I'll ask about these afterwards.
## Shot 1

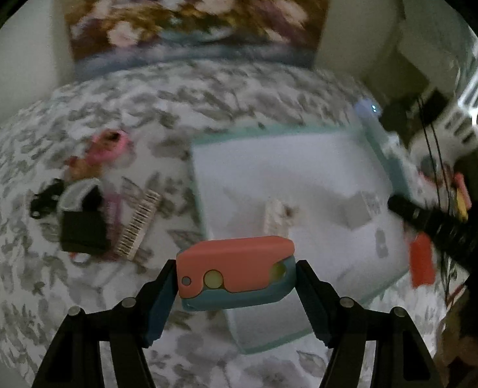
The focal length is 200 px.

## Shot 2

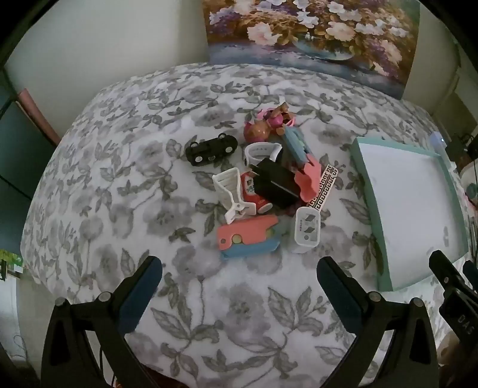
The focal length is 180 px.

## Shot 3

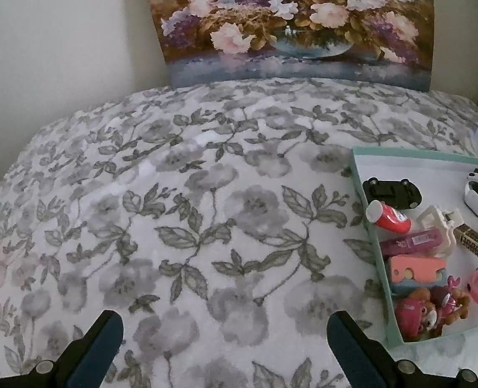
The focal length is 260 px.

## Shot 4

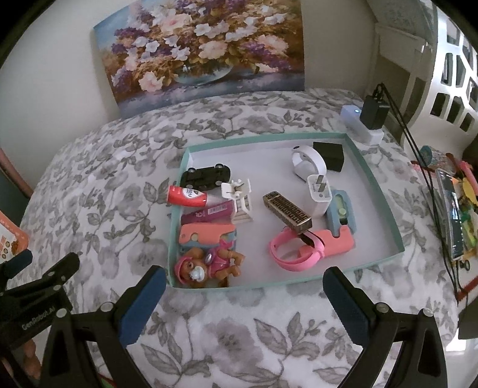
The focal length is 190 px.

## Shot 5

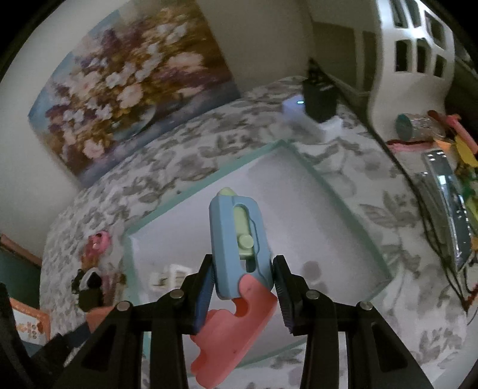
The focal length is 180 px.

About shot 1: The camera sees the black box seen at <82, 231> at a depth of 15.3 centimeters.
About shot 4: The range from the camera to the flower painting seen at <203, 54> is 40.6 centimeters.
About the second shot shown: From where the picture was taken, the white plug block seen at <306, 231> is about 17.4 centimeters away.
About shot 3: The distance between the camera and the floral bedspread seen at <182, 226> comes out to 29.2 centimeters.
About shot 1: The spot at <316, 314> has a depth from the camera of 7.3 centimeters.
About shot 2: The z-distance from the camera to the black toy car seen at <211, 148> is 24.7 centimeters.
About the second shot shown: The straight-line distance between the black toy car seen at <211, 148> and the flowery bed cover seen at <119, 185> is 17.1 centimeters.
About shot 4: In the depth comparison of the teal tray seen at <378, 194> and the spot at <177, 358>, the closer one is the spot at <177, 358>.
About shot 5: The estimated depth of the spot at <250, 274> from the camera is 10.6 centimeters.
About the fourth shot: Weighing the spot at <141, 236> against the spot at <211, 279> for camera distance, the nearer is the spot at <211, 279>.
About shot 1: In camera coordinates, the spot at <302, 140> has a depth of 27.2 centimeters.
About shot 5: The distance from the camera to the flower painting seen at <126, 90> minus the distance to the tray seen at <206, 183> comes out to 5.0 centimeters.
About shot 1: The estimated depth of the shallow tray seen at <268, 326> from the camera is 16.8 centimeters.
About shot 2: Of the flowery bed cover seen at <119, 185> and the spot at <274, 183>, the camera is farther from the flowery bed cover seen at <119, 185>.
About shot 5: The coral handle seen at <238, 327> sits 8.7 centimeters from the camera.
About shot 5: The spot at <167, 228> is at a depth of 27.0 centimeters.
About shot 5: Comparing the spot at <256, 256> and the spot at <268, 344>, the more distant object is the spot at <268, 344>.
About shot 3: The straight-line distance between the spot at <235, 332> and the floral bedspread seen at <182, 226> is 13.7 centimeters.
